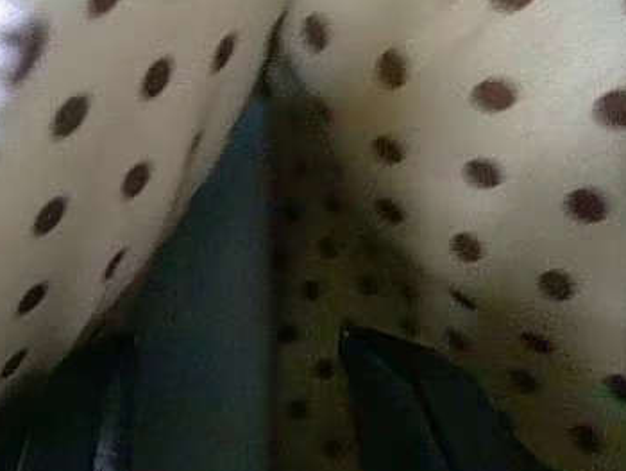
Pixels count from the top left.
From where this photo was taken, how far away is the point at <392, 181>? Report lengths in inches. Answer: About 3.8 inches.
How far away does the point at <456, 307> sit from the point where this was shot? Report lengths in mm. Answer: I'd estimate 105 millimetres.
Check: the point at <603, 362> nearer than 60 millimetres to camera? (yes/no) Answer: no
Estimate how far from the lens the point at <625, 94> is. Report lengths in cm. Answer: It's about 7.6 centimetres away.
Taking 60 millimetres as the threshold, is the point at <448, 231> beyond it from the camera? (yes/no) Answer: yes
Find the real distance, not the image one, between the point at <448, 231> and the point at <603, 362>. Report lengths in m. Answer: Approximately 0.025 metres.
